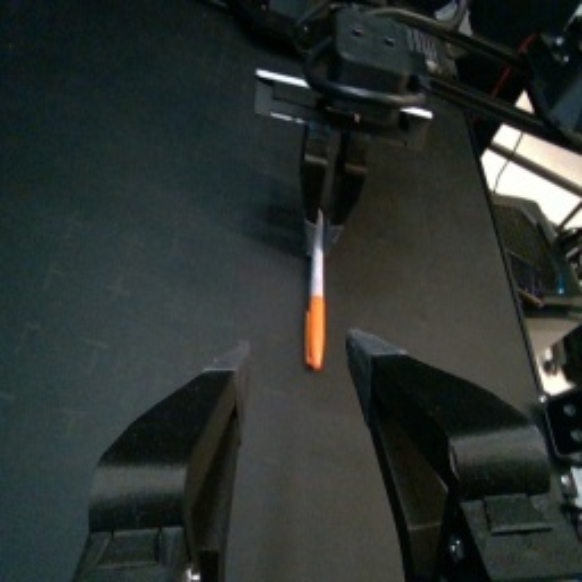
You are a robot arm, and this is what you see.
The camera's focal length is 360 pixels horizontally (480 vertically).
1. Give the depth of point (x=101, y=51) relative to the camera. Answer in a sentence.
It's 43.7 cm away.
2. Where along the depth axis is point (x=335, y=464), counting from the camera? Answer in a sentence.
It's 29.8 cm away.
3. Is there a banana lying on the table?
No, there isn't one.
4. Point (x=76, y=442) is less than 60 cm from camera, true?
yes
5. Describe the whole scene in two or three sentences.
A robot gripper at the top of the view holds the end of a white marker or pen with an orange cap, above or on a dark table. The two black jaws of the camera's own gripper are open in the foreground, with the capped end between them and a little further off. Along the right side, beyond the table's edge, there is some clutter, including dark equipment and bright areas.
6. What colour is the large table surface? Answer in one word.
Black
